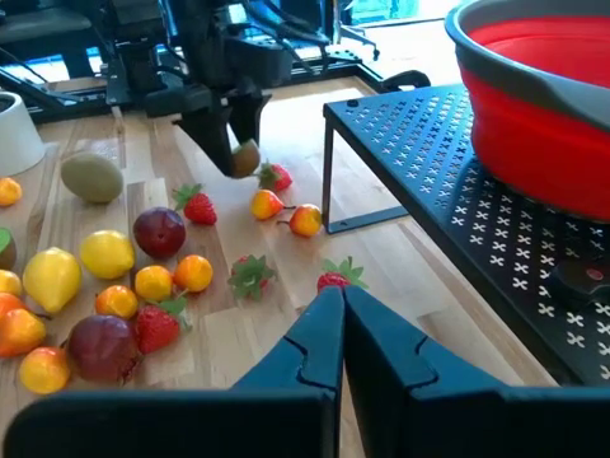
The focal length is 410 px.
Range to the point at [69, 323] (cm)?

about 34 centimeters

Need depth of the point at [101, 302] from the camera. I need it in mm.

about 326 millimeters

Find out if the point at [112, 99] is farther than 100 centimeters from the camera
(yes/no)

no

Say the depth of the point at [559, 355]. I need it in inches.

about 6 inches

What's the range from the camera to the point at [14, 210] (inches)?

about 18 inches

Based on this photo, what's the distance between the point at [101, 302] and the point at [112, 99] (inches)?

about 17 inches

